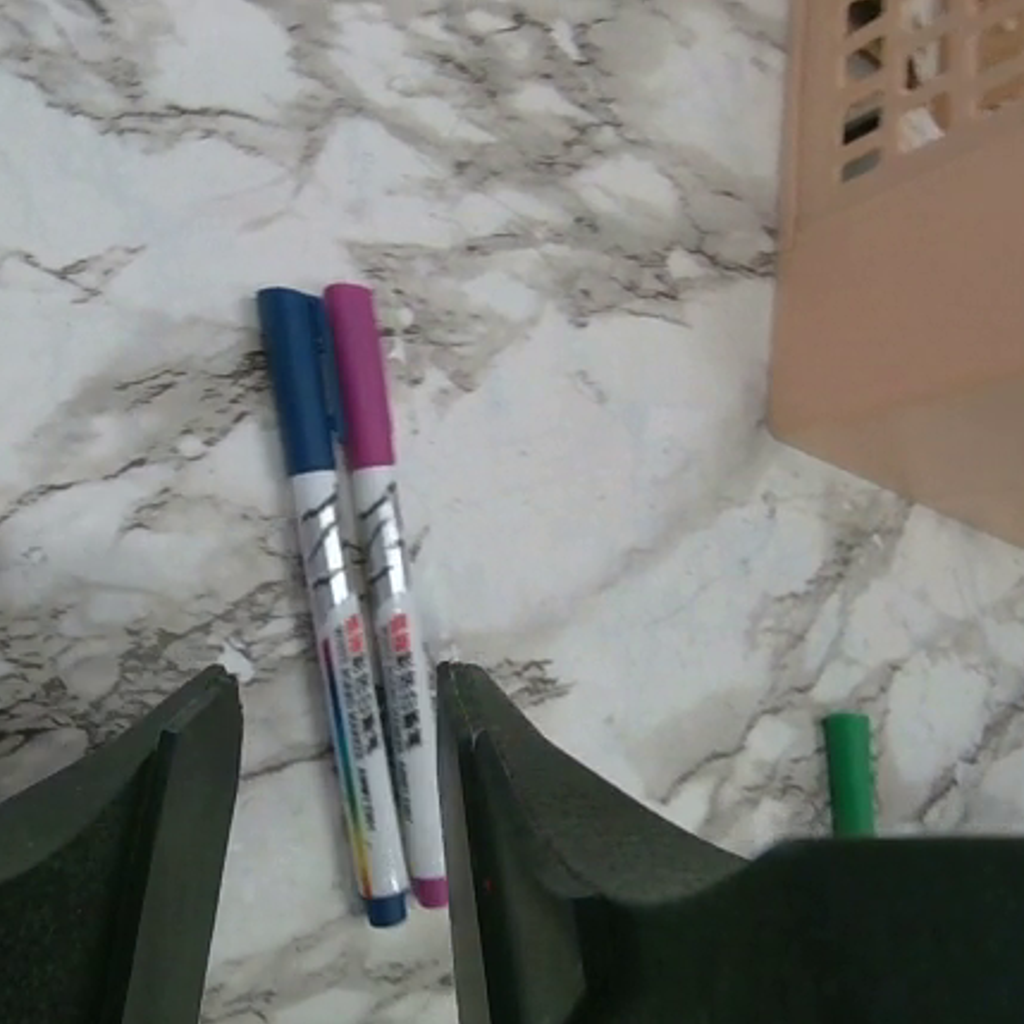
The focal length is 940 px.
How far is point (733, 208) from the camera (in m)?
0.30
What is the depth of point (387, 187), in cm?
23.1
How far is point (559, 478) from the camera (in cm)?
25.0
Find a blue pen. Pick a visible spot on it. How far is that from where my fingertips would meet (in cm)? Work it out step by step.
Where the fingertips would meet: at (335, 685), depth ≈ 14.9 cm
Blue pen: at (294, 330), depth ≈ 20.1 cm
Forward = object depth - fingertip depth = 20.1 - 14.9 = 5.2 cm
Right of the fingertips ≈ -1.1 cm
Down from the fingertips ≈ -7.0 cm
Total distance = sqrt(forward^2 + right^2 + down^2) = sqrt(5.2^2 + (-1.1)^2 + (-7.0)^2) = 8.8 cm
